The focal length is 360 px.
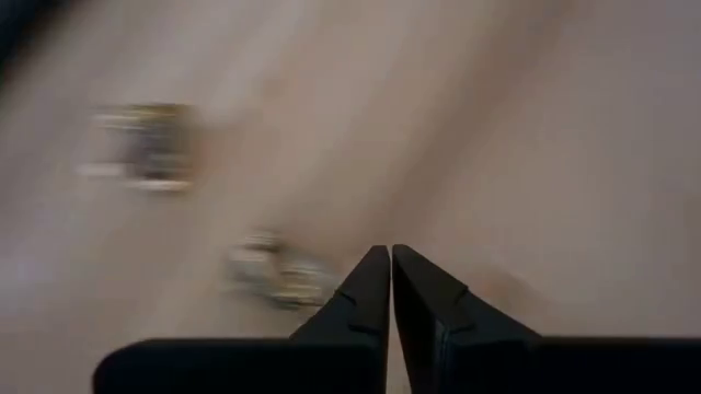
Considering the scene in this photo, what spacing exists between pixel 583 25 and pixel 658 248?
0.107 meters

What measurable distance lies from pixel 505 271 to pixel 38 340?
0.216m

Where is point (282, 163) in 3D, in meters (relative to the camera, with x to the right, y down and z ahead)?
(-0.034, -0.018, 0.173)

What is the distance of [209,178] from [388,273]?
125 mm

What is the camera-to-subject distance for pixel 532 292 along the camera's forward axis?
5.50 inches

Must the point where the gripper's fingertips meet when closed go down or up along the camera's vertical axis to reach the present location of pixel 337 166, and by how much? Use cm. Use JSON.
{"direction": "up", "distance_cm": 3.5}

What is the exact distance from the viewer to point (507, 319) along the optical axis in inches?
2.46

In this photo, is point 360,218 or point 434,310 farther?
point 360,218

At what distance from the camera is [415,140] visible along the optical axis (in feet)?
0.541

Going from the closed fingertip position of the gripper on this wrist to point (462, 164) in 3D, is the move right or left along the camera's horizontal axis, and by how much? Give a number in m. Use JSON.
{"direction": "right", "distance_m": 0.039}

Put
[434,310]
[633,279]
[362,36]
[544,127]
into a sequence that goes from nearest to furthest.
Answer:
1. [434,310]
2. [633,279]
3. [544,127]
4. [362,36]

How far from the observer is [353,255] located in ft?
0.509

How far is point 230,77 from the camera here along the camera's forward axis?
19.2cm

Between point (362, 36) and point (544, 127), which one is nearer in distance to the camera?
point (544, 127)

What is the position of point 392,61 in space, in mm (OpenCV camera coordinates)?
(20, -70, 178)

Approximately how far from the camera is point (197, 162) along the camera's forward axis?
0.180m

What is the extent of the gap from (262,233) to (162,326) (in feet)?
0.201

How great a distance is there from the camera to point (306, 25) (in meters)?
0.193

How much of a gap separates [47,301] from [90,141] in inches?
3.37

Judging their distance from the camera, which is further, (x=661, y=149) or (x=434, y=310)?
(x=661, y=149)

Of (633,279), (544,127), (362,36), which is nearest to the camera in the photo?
(633,279)

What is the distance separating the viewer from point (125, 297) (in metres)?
0.166

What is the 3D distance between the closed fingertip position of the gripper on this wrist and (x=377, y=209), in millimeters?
51

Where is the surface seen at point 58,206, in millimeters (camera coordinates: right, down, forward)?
(-157, 3, 187)

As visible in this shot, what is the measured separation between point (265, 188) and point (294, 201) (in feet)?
0.053

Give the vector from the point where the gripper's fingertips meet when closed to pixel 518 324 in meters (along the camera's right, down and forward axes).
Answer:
(0.019, 0.003, -0.048)

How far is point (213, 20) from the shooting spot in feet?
0.673
